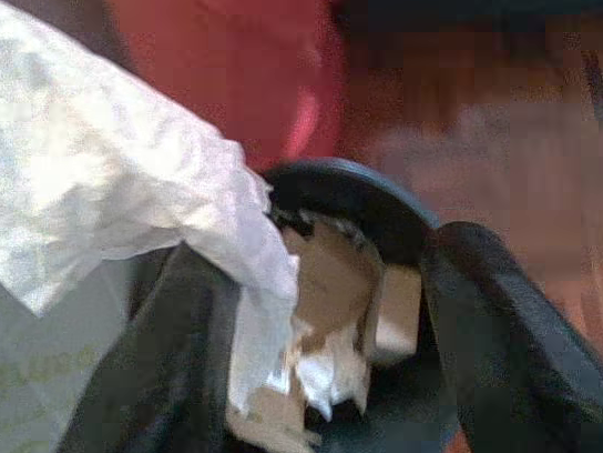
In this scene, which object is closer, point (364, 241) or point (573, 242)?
point (364, 241)

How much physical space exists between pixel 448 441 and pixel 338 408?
15.6 centimetres

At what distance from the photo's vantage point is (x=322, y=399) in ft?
1.645

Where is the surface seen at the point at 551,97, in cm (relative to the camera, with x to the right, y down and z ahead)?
(44.8, -23.2, 80.6)

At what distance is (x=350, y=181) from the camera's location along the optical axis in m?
0.445

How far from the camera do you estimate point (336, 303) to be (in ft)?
1.693

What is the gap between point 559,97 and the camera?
0.806m

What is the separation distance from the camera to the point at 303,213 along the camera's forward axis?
1.643ft

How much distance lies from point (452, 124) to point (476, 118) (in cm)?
4.4

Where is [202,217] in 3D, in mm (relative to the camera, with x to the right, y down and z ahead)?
(-17, -2, 76)

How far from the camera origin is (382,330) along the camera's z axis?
0.461m

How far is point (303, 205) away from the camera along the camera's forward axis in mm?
498

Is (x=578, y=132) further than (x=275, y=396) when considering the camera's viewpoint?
Yes

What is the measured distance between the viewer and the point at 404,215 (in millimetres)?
443

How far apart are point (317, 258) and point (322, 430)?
18.9 cm

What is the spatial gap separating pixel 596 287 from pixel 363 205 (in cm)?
44.9

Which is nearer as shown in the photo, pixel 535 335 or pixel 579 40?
pixel 535 335

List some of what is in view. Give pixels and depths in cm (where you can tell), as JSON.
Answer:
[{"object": "crumpled white paper", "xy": [88, 183]}, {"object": "black bin", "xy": [341, 189], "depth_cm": 46.3}]
